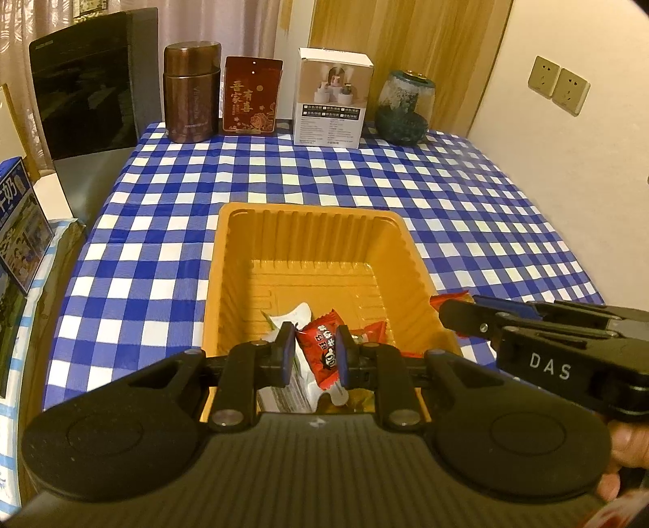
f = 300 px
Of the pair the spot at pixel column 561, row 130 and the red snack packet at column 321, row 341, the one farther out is the spot at pixel column 561, row 130.
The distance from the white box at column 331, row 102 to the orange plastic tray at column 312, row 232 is 30.8 centimeters.
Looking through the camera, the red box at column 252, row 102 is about 51.9 centimeters away.
